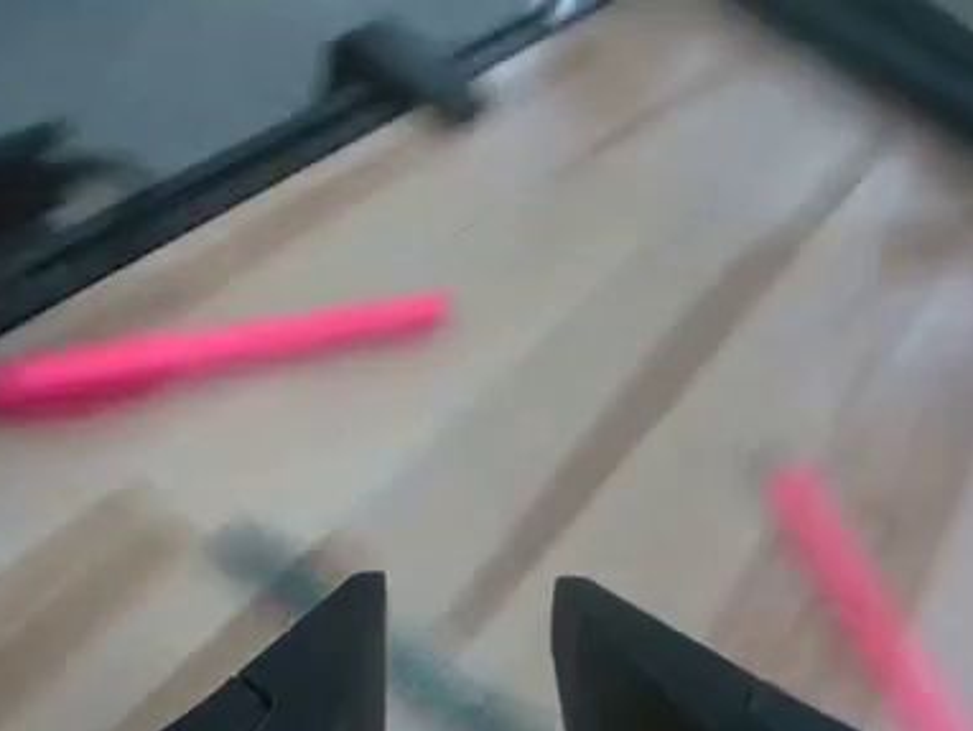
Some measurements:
In the pointing direction, the distance still to close between the jaws and the thick pink marker seen at [123, 368] is 108 millimetres.
The lateral correction needed for the thick pink marker seen at [123, 368] is to the left.
In the wrist camera image, the vertical offset of the thick pink marker seen at [123, 368] from the gripper's pointing line is 5 millimetres up.
The lateral move that lines the hand up with the pink pencil seen at [813, 525] is 113 millimetres to the right.
The gripper's remaining advance to be level with the pink pencil seen at [813, 525] is 125 millimetres.
